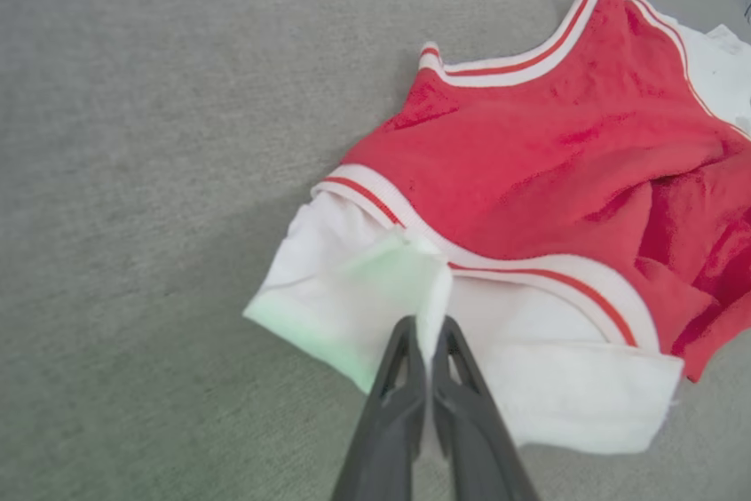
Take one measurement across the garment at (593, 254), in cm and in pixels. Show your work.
Actual span ~ 20.7 cm
Edges: (403, 107), (715, 349)
Apparent span = sqrt((715 - 403)**2 + (349 - 107)**2) = 395 px
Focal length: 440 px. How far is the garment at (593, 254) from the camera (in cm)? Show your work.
Depth = focal length * actual span / apparent span = 440 * 20.7 / 395 = 23.1 cm
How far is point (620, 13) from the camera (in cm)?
30.6
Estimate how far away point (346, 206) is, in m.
0.167
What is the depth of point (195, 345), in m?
0.141
